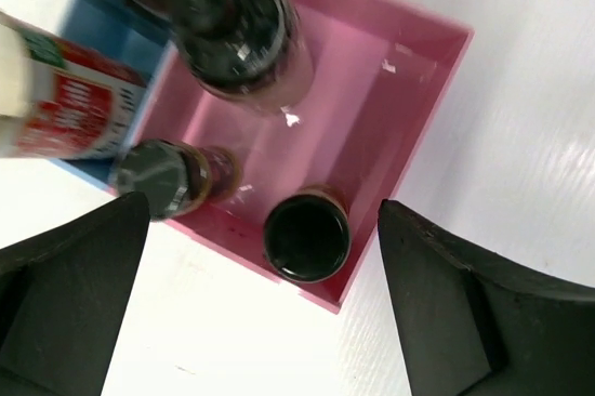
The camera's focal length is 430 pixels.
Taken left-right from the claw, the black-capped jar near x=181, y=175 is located 1.6 inches to the left.
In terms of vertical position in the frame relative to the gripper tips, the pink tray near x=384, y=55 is further up.
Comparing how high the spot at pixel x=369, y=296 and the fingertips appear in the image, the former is lower.
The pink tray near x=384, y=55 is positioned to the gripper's right.
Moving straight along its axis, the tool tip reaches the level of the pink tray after 6.3 inches.
